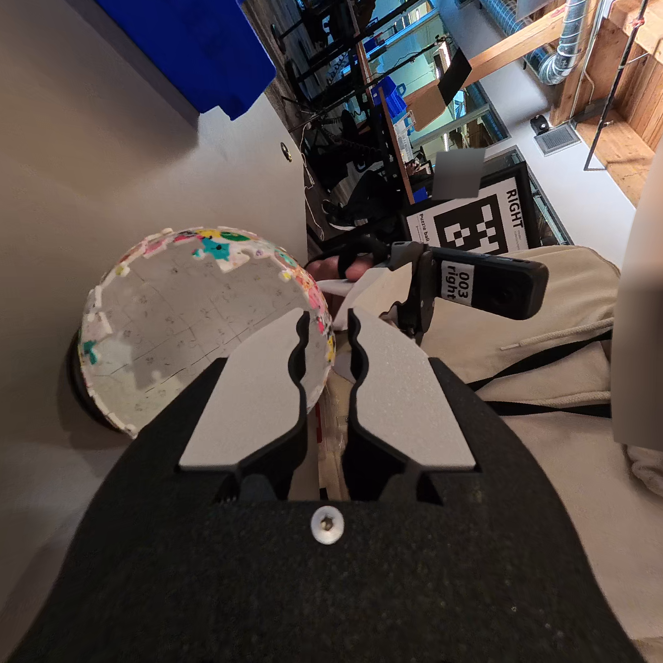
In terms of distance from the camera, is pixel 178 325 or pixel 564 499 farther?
pixel 564 499

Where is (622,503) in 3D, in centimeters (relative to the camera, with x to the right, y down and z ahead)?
(25.3, 15.0, 24.2)

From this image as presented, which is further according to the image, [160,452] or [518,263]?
[518,263]

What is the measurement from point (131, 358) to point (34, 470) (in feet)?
0.274

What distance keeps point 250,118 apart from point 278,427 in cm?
51.2

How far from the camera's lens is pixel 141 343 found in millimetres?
108

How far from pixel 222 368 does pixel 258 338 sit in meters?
0.019

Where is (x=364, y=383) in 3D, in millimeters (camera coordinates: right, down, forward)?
(10, 16, 84)

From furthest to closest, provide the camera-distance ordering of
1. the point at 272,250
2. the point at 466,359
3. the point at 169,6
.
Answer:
the point at 466,359 → the point at 169,6 → the point at 272,250

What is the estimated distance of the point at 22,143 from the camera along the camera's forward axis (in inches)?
6.26

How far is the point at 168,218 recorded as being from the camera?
238 mm

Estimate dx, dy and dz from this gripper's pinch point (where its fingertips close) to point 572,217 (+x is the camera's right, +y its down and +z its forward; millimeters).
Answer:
(2967, -1394, 3277)

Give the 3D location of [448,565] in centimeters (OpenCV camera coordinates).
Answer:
(1.9, 3.7, 4.4)

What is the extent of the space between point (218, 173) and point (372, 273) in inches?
10.11

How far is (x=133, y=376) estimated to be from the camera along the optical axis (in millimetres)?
111

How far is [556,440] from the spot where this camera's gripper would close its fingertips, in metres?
0.292

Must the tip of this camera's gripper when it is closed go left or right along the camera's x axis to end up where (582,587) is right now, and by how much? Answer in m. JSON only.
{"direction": "right", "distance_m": 0.042}

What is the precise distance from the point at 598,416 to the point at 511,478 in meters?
0.322

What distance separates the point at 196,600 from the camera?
1.60 inches

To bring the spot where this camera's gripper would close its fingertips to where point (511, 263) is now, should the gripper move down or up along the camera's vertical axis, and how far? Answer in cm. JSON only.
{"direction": "up", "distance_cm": 4.0}

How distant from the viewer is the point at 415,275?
0.713 ft

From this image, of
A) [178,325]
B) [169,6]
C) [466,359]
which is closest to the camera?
[178,325]

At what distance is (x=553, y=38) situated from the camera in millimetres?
3060

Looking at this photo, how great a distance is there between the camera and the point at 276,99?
2450 millimetres

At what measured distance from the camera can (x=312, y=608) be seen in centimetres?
4.0

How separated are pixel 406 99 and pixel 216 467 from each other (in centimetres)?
474.0

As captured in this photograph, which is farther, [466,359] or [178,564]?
[466,359]
